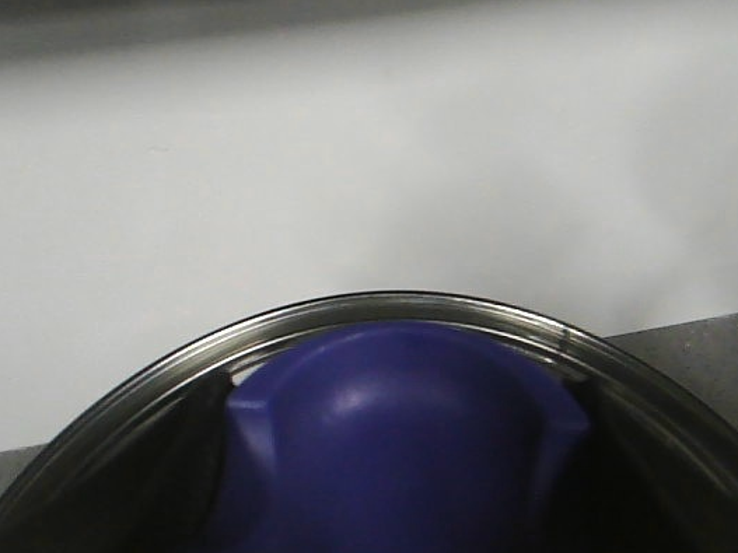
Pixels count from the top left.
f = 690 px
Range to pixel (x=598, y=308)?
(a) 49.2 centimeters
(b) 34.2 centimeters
(a) 49.2 centimeters
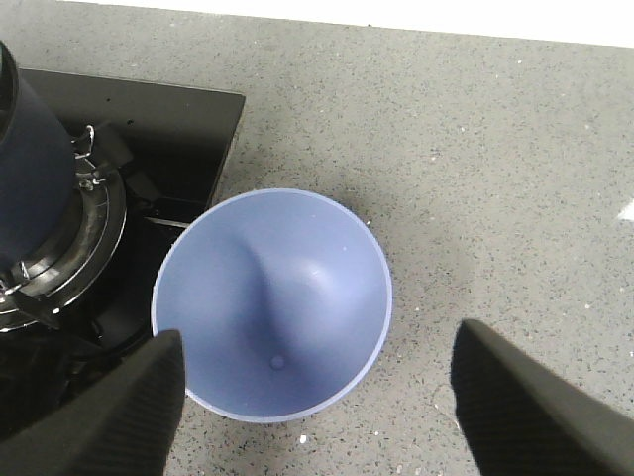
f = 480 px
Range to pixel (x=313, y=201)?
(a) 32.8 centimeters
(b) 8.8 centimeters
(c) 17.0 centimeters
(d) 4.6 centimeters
(a) 32.8 centimeters
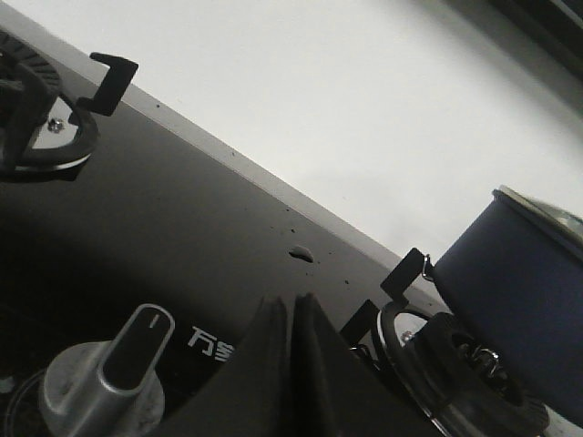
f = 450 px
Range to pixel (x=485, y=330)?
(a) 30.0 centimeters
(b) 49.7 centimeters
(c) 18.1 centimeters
(a) 30.0 centimeters
